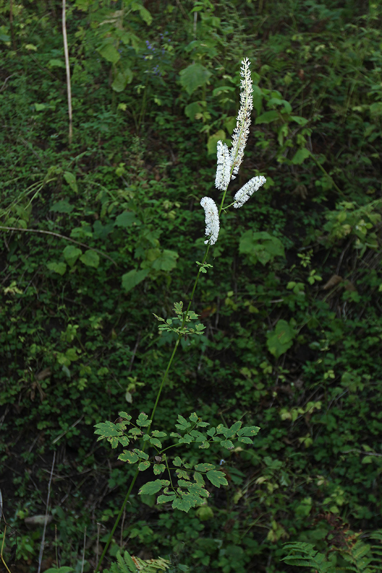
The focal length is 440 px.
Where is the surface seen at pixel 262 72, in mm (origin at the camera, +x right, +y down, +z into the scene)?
(769, -2292, 4734)

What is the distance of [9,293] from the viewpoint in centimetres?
362

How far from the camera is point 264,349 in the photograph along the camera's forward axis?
11.7 feet

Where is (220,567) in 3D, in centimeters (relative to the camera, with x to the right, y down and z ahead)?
(17, 167, 264)

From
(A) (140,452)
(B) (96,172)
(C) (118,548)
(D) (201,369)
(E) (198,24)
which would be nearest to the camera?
(A) (140,452)

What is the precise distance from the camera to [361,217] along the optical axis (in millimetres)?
3928

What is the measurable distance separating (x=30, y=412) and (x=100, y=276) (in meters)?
1.16

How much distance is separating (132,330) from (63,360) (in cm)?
57

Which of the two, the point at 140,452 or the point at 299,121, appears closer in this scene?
the point at 140,452

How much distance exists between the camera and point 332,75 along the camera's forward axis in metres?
4.80

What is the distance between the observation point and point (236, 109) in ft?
14.3

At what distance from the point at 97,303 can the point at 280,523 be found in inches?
81.2

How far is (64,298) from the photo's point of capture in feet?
11.9

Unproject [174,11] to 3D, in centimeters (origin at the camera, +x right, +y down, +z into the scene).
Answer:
(-20, -341, 549)

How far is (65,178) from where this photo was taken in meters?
3.81

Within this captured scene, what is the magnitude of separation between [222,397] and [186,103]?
3.03 metres

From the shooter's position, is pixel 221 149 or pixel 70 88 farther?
pixel 70 88

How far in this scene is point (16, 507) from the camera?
2891 mm

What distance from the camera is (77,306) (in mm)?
3611

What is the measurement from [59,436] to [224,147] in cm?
246

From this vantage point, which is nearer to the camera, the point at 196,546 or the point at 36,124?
the point at 196,546

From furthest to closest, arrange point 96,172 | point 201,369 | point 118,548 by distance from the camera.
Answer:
point 96,172
point 201,369
point 118,548

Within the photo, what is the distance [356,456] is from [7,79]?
506 cm
